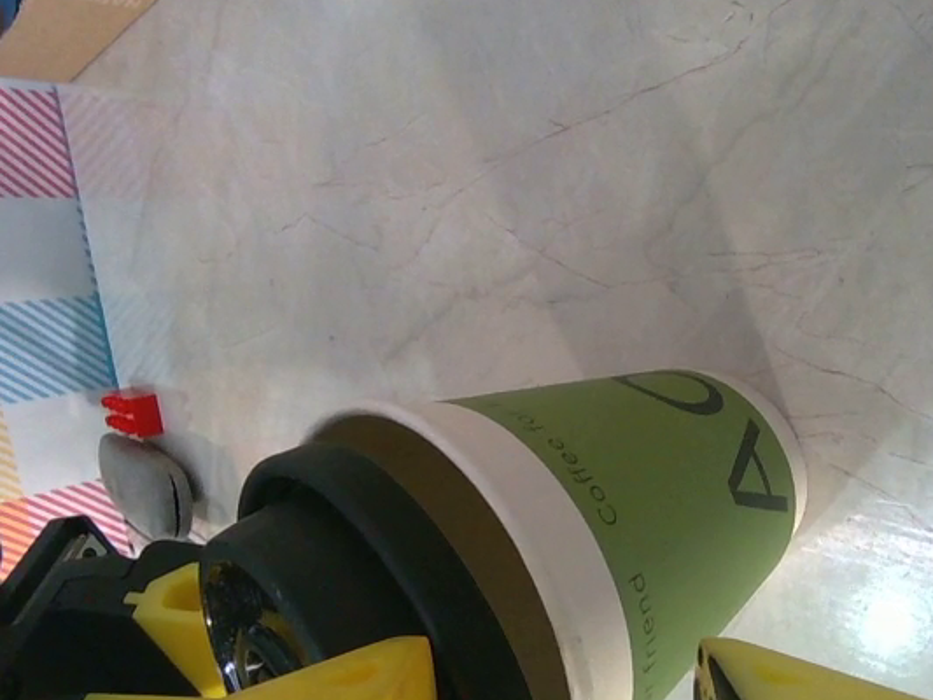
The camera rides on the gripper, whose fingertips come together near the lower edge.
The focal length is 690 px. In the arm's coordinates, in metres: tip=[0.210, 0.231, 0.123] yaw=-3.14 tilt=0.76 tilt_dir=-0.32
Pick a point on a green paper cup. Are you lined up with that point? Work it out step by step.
Green paper cup: at (617, 511)
Spot straight below the gripper: (593, 652)
Offset right in the image: about -0.012 m, after correcting for the viewing angle (in raw pixels, the point is right of the landing spot)
Offset up in the image: about 0.012 m
Image right, in the arm's axes = (cos(yaw), sin(yaw)) = (cos(-3.14), sin(-3.14)) = (-1.000, -0.002)
Image up, in the arm's axes = (-sin(yaw), cos(yaw)) = (0.002, -1.000)
Move = offset right * image right + offset up * image up = -0.012 * (-1.000, -0.002) + 0.012 * (0.002, -1.000) = (0.012, -0.012) m
New position = tip + move = (0.210, 0.231) + (0.012, -0.012) = (0.222, 0.219) m
Distance to move = sqrt(0.012^2 + (-0.012)^2) = 0.017 m
Lined up (within 0.02 m)? 0.017 < 0.02, so yes
